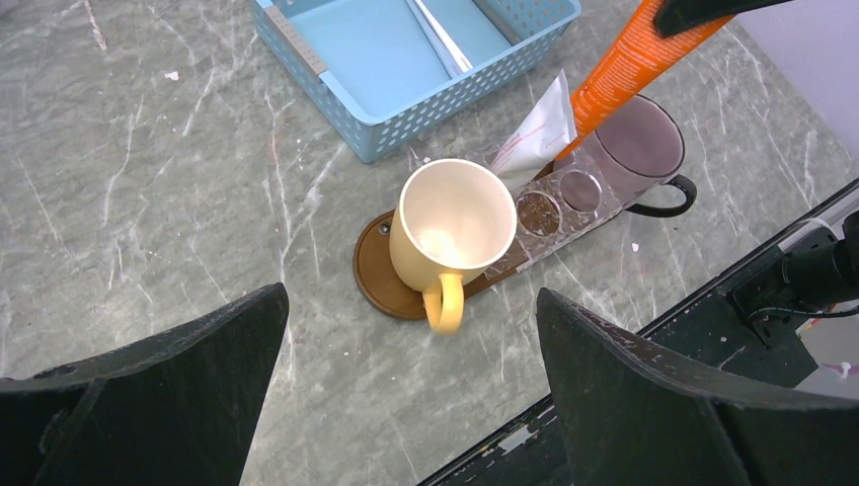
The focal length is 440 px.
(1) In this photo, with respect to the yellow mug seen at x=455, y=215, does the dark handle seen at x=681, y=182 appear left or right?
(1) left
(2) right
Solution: (2) right
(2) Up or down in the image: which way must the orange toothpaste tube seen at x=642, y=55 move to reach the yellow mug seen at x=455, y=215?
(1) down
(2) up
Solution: (1) down
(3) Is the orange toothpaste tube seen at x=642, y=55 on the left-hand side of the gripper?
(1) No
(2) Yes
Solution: (1) No
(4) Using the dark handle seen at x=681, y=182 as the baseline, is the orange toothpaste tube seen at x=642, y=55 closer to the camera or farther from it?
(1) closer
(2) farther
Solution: (1) closer
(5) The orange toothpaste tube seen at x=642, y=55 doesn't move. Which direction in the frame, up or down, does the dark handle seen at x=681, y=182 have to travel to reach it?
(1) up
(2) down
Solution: (1) up
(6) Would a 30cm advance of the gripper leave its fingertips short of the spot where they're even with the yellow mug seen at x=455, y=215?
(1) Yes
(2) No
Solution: (2) No
